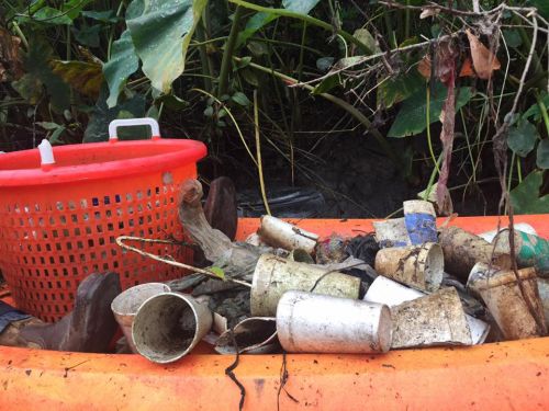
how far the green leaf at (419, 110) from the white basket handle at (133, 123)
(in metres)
0.75
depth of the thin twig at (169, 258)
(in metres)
1.70
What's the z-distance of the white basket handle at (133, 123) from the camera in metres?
1.90
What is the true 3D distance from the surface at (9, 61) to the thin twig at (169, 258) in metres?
1.04
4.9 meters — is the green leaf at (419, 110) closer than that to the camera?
yep
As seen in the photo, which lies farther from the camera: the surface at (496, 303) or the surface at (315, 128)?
surface at (315, 128)
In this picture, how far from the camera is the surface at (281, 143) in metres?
2.80
